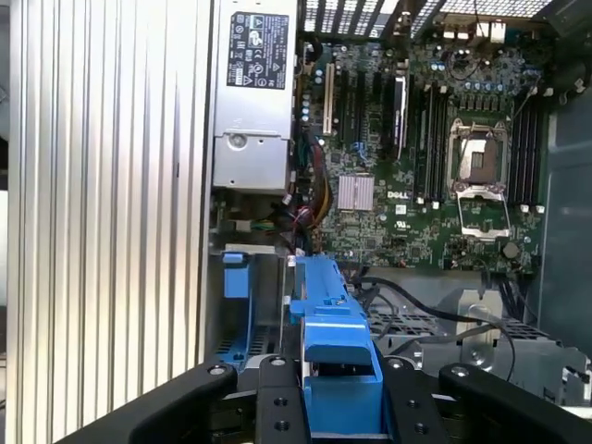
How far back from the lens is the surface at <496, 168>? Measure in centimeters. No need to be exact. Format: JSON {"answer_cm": 46}
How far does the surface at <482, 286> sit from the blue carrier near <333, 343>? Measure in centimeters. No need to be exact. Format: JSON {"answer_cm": 46}
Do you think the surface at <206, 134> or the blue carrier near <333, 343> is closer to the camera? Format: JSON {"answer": "blue carrier near <333, 343>"}
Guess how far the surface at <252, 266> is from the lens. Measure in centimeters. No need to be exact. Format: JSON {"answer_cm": 34}
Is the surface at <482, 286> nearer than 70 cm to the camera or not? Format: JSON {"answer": true}
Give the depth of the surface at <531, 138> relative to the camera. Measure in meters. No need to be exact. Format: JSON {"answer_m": 0.46}
